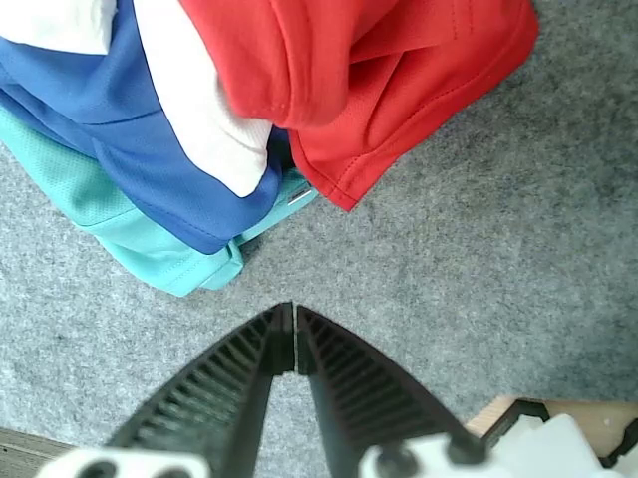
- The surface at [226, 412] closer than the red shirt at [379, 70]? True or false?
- true
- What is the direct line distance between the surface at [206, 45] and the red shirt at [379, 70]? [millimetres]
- My estimate is 96 mm.
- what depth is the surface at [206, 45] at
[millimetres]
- Approximately 100 mm.
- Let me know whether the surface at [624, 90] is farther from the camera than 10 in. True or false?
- false
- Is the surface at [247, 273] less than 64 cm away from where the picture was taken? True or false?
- true
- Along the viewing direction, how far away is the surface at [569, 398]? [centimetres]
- 22.4 cm.
